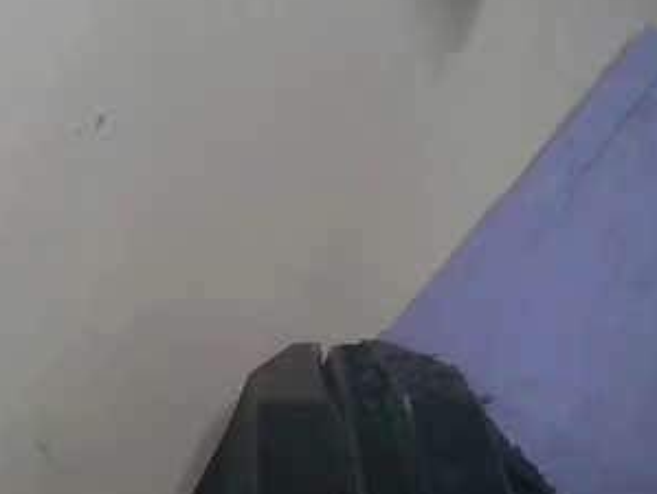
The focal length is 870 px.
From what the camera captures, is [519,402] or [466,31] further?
[466,31]

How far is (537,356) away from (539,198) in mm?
26

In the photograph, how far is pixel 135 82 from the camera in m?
0.116

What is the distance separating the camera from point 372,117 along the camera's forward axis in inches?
4.85

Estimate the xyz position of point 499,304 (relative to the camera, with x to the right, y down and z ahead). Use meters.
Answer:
(0.021, 0.007, 0.109)

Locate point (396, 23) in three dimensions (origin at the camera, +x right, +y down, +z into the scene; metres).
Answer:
(0.010, -0.034, 0.133)

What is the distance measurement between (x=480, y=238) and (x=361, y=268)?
0.017m

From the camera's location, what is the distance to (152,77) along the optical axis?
0.385ft

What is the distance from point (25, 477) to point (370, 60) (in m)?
0.075

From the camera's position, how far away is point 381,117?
0.123m

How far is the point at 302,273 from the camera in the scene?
0.355 ft

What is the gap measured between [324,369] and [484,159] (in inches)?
2.08

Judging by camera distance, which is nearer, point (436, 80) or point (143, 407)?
point (143, 407)

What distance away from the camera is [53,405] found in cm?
9.2

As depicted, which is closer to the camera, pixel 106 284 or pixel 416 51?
pixel 106 284

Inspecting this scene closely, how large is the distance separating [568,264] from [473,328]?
16mm

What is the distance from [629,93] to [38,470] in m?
0.099

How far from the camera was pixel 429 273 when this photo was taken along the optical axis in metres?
0.112

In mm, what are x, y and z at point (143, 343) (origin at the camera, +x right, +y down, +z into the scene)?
(-21, 11, 98)

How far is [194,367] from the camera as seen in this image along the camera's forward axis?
0.098m

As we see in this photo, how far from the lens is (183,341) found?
9.9cm
